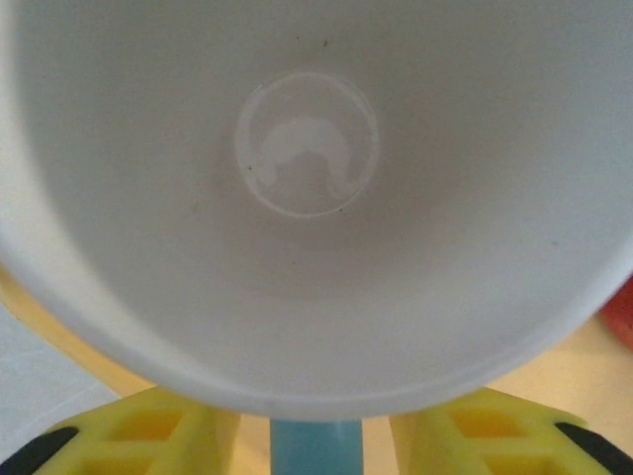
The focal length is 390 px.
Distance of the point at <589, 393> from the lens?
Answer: 150 millimeters.
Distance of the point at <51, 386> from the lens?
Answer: 148 millimeters.
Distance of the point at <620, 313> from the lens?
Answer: 135 millimeters.
